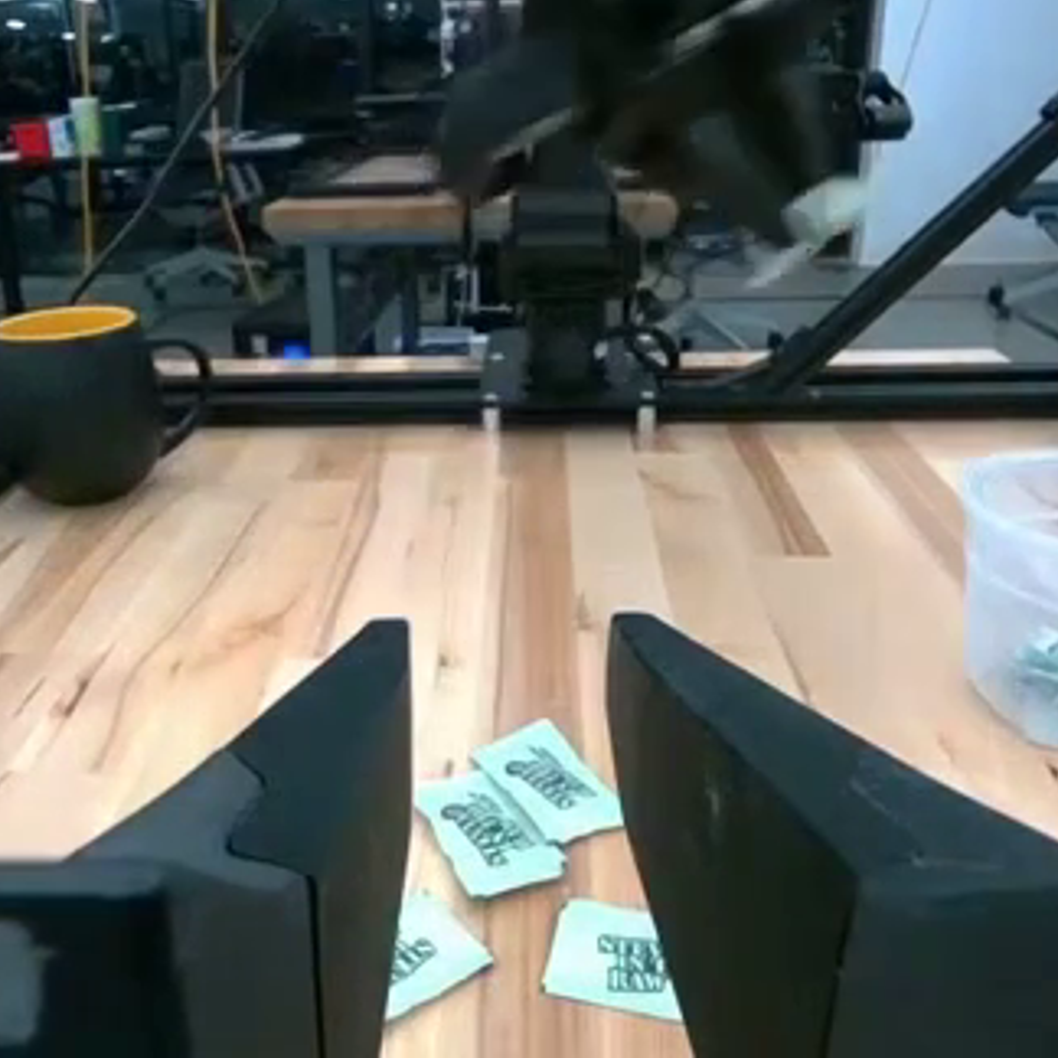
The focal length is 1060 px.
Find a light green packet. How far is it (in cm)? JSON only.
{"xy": [504, 860], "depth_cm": 34.0}
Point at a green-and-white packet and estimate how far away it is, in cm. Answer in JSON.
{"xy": [533, 765], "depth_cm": 38.6}
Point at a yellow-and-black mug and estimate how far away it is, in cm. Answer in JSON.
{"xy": [83, 435], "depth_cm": 62.0}
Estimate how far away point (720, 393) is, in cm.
74.4
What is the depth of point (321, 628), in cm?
49.3
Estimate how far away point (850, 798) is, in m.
0.07
